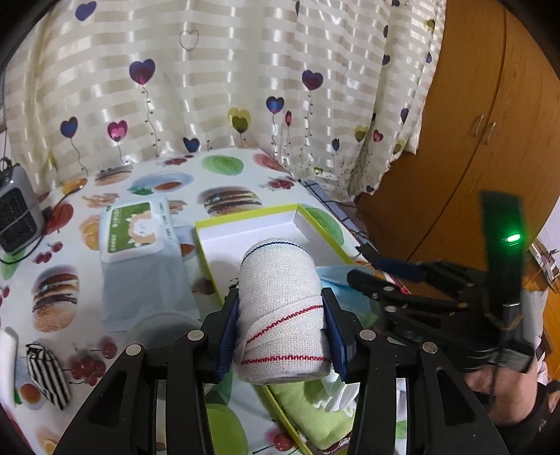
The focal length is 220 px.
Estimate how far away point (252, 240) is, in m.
0.283
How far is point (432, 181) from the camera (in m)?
0.686
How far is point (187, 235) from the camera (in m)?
0.271
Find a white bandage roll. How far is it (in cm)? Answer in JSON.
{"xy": [282, 345], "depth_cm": 8.0}
